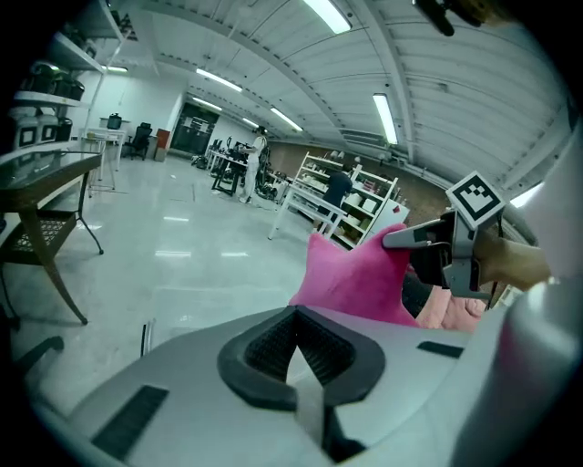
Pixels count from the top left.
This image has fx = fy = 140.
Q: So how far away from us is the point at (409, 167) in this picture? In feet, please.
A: Approximately 8.1 ft.
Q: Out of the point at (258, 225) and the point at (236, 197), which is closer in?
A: The point at (258, 225).
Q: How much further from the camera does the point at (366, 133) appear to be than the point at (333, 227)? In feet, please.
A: Approximately 2.9 ft.
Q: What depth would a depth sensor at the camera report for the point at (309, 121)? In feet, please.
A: Approximately 11.9 ft.
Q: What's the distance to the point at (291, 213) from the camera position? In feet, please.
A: Approximately 12.8 ft.
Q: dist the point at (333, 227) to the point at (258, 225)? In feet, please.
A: Approximately 3.7 ft.
